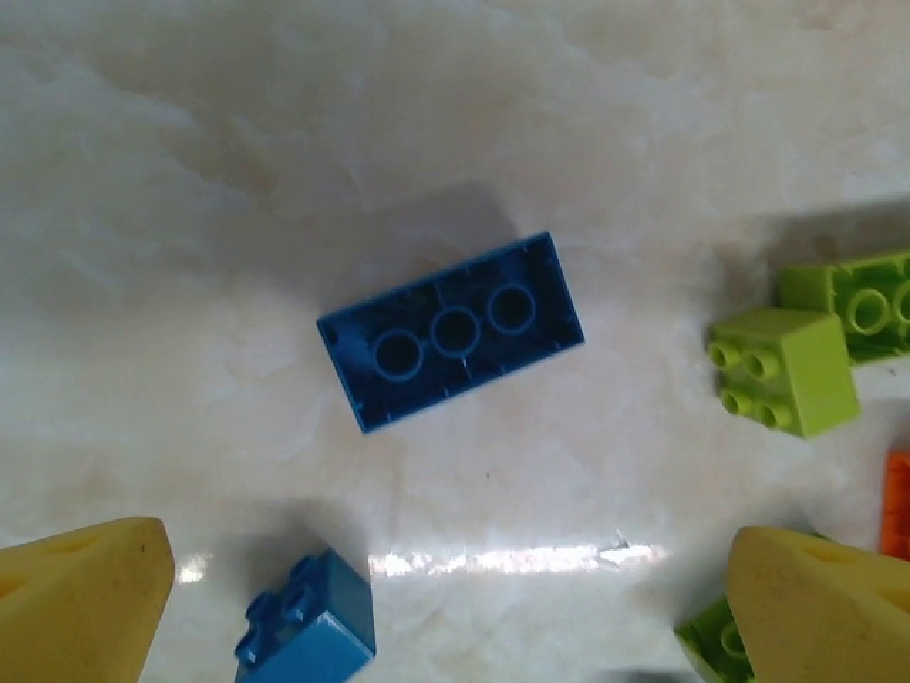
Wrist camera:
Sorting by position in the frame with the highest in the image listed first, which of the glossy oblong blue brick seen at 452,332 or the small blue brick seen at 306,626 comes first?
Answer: the glossy oblong blue brick
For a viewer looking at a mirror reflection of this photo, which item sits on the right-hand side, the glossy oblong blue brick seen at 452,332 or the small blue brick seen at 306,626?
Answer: the small blue brick
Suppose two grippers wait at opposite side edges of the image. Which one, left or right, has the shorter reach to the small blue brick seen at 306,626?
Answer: left
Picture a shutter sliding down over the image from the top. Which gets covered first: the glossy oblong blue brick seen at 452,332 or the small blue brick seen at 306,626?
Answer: the glossy oblong blue brick
